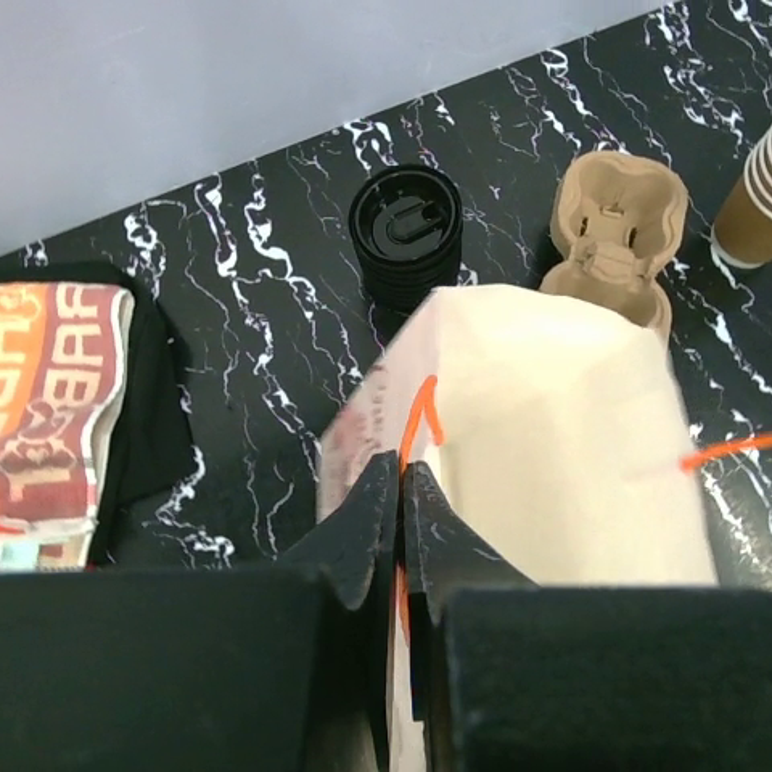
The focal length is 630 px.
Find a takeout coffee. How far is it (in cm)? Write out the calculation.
Location: (406, 235)
Endpoints: (405, 164), (405, 314)
Apparent span = 314 - 164 = 150 px
Real span ≈ 12.7 cm
Distance from the camera = focal length · real span / apparent span = 630 · 12.7 / 150 = 53.3 cm
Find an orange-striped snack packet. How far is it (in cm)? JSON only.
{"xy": [10, 402], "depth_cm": 49.3}
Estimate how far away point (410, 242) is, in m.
0.501
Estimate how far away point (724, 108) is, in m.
0.634
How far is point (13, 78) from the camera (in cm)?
43.4
